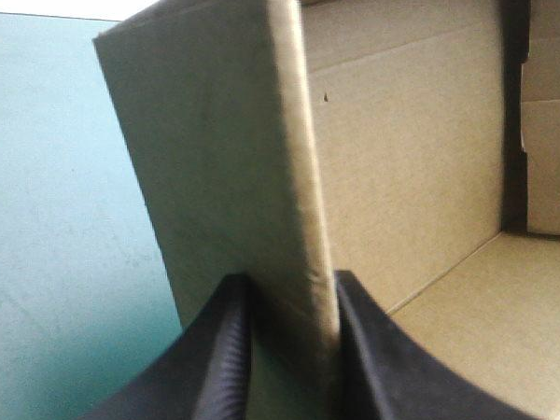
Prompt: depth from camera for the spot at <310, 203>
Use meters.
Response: around 0.089 m

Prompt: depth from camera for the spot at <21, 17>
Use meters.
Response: around 0.429 m

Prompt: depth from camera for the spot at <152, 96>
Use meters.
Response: around 0.118 m

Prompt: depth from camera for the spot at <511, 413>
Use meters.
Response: around 0.062 m

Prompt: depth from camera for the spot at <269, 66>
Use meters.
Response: around 0.079 m

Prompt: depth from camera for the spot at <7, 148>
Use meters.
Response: around 0.373 m

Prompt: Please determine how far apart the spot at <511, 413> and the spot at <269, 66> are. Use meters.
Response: around 0.063 m

